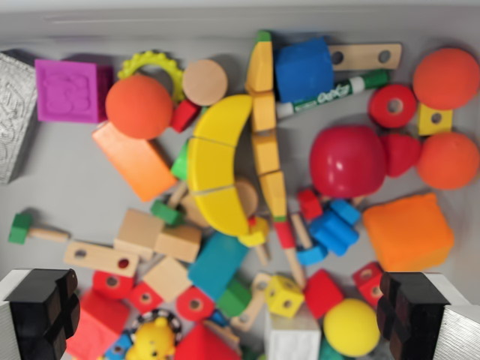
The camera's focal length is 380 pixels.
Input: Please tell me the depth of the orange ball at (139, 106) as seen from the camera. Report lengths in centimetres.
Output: 34 centimetres
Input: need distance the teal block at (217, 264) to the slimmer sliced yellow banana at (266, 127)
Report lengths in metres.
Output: 0.16 metres
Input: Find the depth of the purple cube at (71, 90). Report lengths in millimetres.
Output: 350 millimetres
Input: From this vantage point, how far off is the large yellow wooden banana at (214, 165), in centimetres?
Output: 36 centimetres
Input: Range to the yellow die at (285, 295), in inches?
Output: 17 inches
